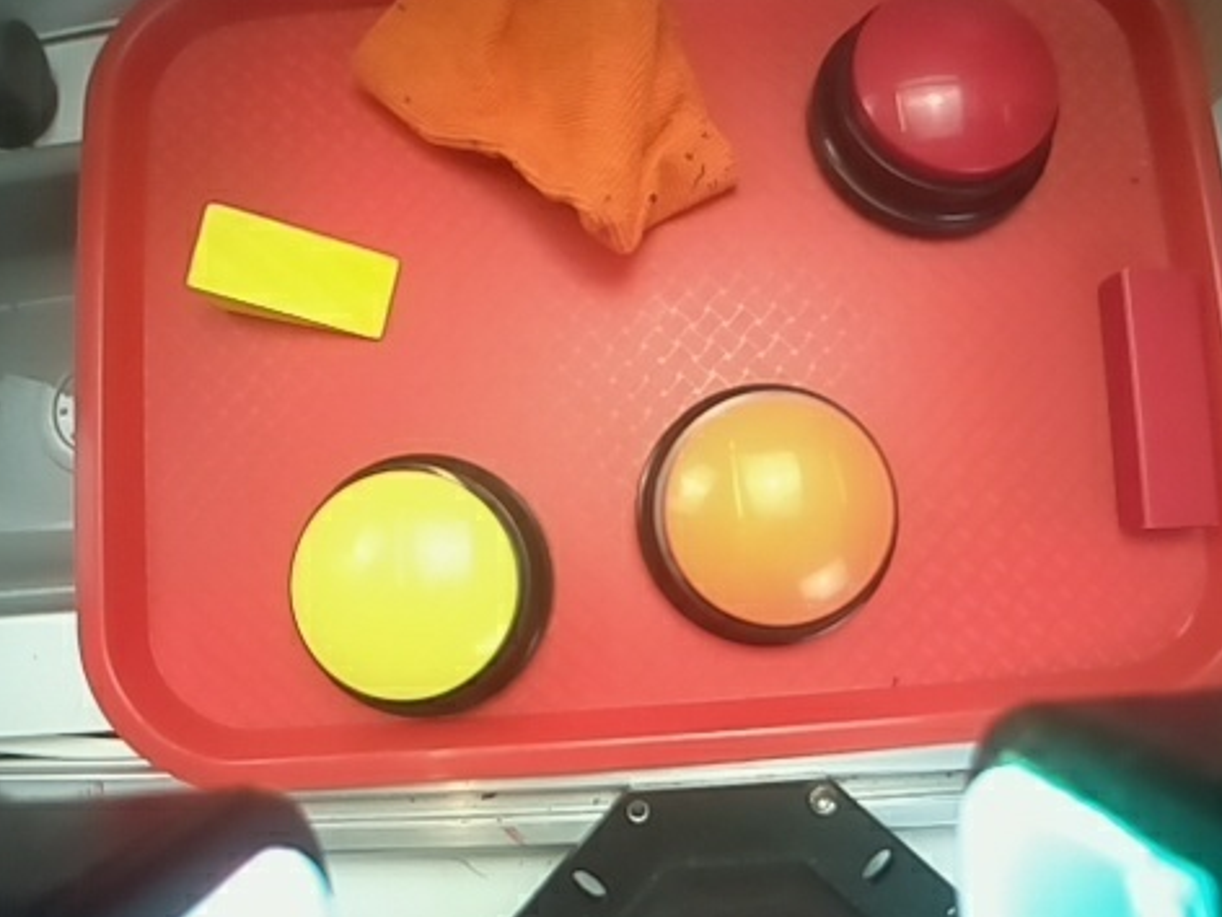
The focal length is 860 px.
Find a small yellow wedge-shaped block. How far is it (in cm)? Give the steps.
Position in the image: (293, 270)
Opposite edges: (195, 247), (389, 303)
Size in the image = √((389 − 195)² + (303 − 247)²) = 202 px
True size ≈ 6.4 cm
Depth = focal length × true size / size in the image = 860 × 6.4 / 202 = 27.2 cm
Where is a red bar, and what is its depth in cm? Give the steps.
Position in the image: (1158, 400)
Opposite edges: (1148, 270), (1171, 528)
Size in the image = √((1171 − 1148)² + (528 − 270)²) = 259 px
True size ≈ 9.1 cm
Depth = focal length × true size / size in the image = 860 × 9.1 / 259 = 30.2 cm
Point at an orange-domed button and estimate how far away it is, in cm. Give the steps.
Position in the image: (770, 509)
Opposite edges: (640, 515), (897, 515)
Size in the image = 897 − 640 = 257 px
True size ≈ 8.2 cm
Depth = focal length × true size / size in the image = 860 × 8.2 / 257 = 27.4 cm
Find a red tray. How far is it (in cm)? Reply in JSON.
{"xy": [656, 288], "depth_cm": 30.1}
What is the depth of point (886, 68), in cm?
27.7
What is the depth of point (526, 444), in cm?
29.6
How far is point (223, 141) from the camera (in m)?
0.304
